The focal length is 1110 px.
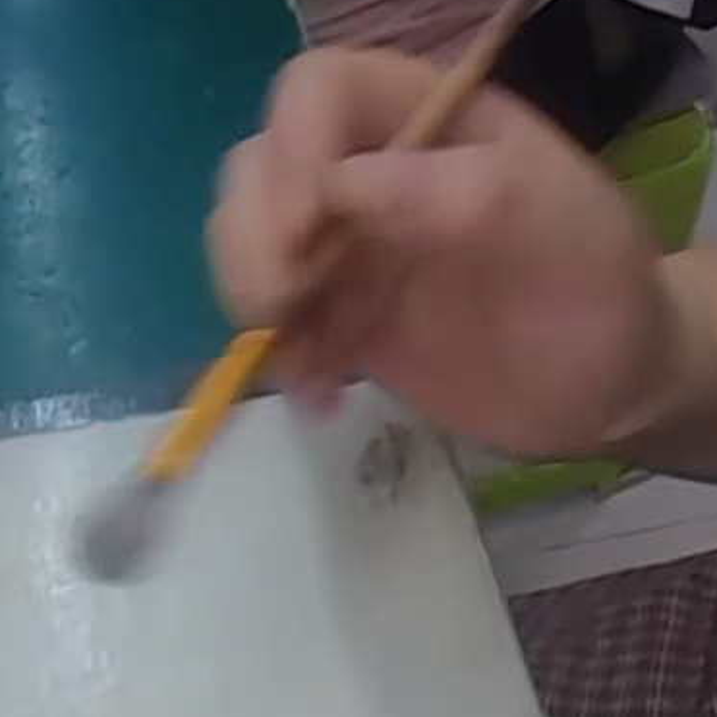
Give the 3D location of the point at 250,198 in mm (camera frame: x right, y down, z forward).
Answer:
(-21, -30, 213)

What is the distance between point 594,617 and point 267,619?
0.735 feet

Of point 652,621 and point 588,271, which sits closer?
point 588,271

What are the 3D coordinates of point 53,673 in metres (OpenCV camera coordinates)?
(-0.071, 0.074, 0.253)

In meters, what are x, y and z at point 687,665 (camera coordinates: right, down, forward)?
(0.120, 0.112, 0.402)

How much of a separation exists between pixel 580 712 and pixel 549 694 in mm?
13

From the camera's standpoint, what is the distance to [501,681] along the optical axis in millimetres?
255

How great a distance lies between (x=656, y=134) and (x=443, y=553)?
2.103ft

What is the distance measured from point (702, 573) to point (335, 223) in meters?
0.304

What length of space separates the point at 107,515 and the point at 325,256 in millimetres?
62

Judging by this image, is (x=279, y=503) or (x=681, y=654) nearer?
(x=279, y=503)

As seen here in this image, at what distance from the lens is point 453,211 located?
0.205 m

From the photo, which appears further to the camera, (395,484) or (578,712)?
(578,712)

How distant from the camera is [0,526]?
0.277 meters

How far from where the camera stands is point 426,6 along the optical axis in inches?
26.70

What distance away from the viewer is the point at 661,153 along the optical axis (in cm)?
86.5

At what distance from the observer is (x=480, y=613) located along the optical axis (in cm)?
26.5

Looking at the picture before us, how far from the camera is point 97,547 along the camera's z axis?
17.9 centimetres

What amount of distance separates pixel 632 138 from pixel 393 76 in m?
0.640

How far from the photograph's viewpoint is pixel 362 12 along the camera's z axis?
0.710 meters

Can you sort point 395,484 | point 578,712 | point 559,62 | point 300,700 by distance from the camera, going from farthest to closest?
point 559,62
point 578,712
point 395,484
point 300,700

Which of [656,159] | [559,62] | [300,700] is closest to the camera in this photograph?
[300,700]

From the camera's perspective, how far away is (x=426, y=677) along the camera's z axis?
0.830 feet
